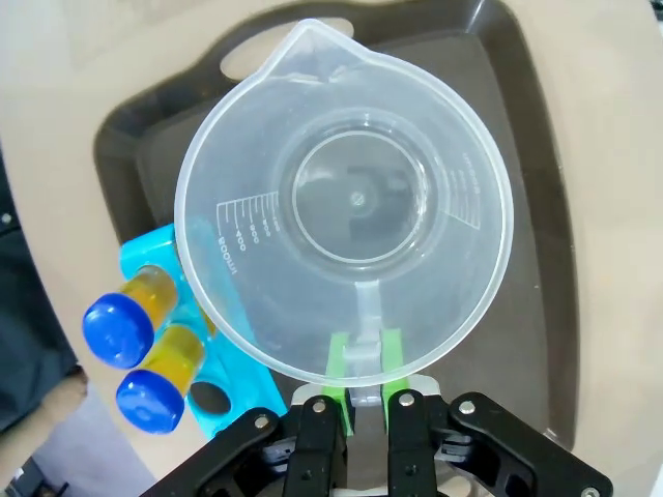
Give the 3D distance separating the dark tray at (549, 207) and the blue rack at (156, 254). Use a full sentence.
=> The blue rack at (156, 254) lies at a distance from the dark tray at (549, 207) of about 24.1 centimeters.
What's the distance to the blue rack at (156, 254) from the camera position? Tell me briefly.
=> The blue rack at (156, 254) sits 19.1 centimeters from the camera.
farther from camera: point (162, 176) or point (588, 421)? Use a full sentence.
=> Ranking point (162, 176) and point (588, 421) by depth, the farther comes out as point (588, 421).
What's the range from the camera to the dark tray at (549, 207)? Tell me briefly.
=> The dark tray at (549, 207) sits 21.6 centimeters from the camera.
